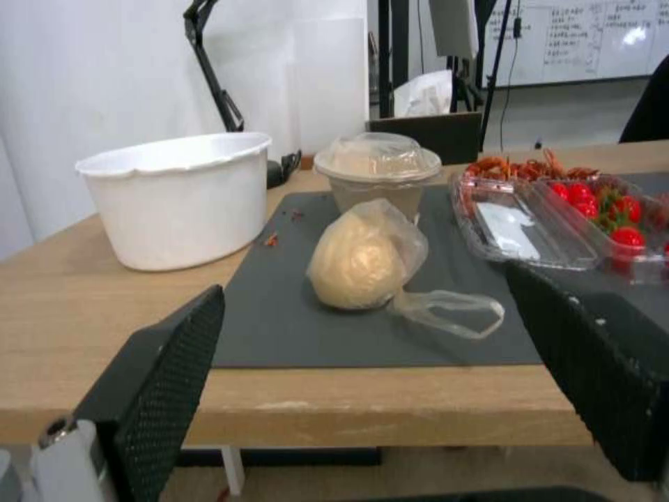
The real-world distance between the spot at (378, 348) and the round beige lidded bowl near (376, 163) is approximately 18 cm.
In the comparison between the spot at (74, 387) and the round beige lidded bowl near (376, 163), the closer to the camera is the spot at (74, 387).
Weighing the spot at (615, 51) against the spot at (539, 400) for camera distance, the nearer is the spot at (539, 400).
When the spot at (378, 348) and the spot at (221, 206) are compared by camera distance, the farther is the spot at (221, 206).
The distance between the lens and the spot at (37, 319) is 33 cm.
The distance separating the spot at (37, 319) and the spot at (539, 400) is roughly 43 cm.
The spot at (263, 217) sits 46 cm from the camera.
